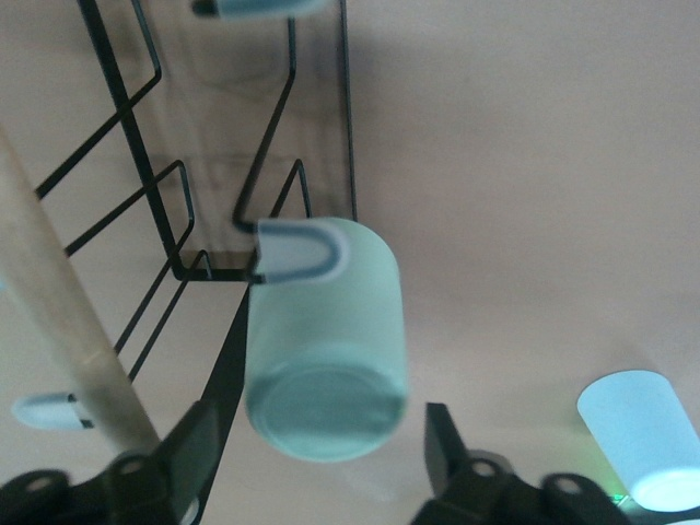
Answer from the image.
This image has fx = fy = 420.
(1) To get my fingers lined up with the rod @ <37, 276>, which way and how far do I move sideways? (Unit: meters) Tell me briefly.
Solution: The TCP must translate sideways to align with the rod @ <37, 276>, by 0.059 meters left.
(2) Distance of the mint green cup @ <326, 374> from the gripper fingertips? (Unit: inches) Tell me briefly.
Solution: Right now, the mint green cup @ <326, 374> is 1.4 inches from the gripper tips.
